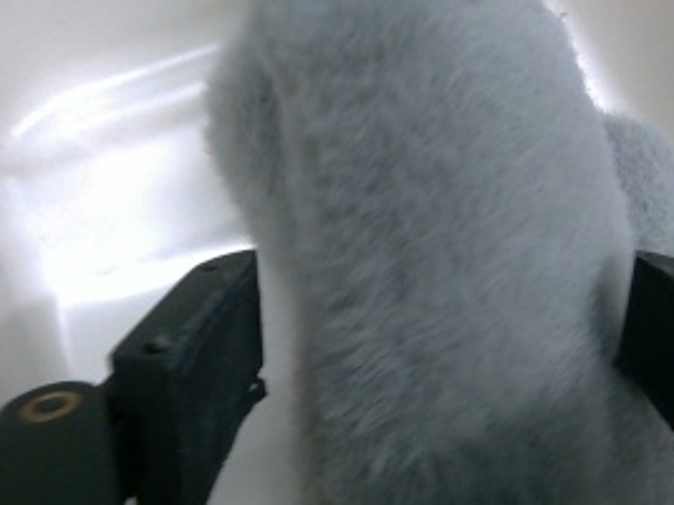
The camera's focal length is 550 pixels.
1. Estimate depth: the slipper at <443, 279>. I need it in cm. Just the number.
8.9
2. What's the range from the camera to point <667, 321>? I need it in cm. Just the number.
8.3
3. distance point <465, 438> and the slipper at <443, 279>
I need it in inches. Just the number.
1.0
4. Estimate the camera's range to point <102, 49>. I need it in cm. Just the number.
17.0
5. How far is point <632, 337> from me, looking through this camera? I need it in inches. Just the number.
3.6
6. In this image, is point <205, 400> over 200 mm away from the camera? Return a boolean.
false
